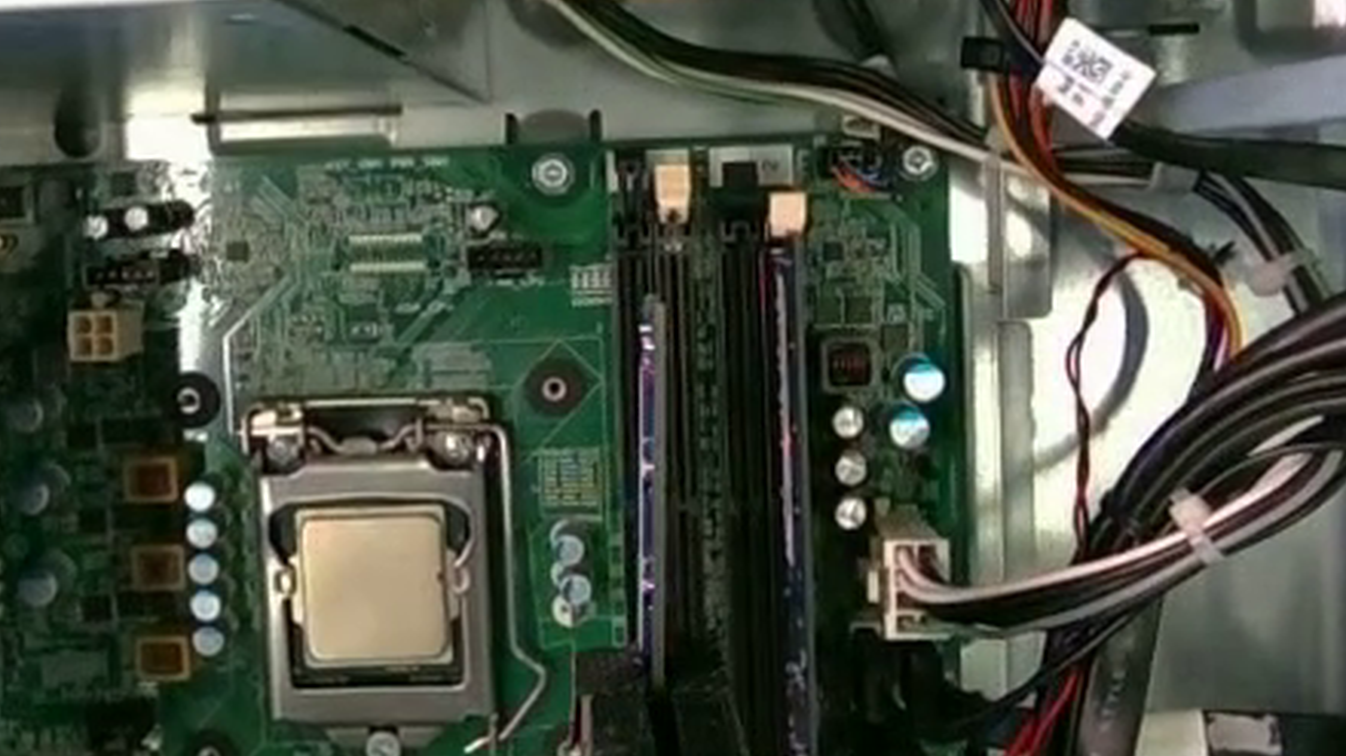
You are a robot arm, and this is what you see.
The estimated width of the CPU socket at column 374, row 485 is 4.6 centimetres.
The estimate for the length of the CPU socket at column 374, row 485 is 6.5 centimetres.
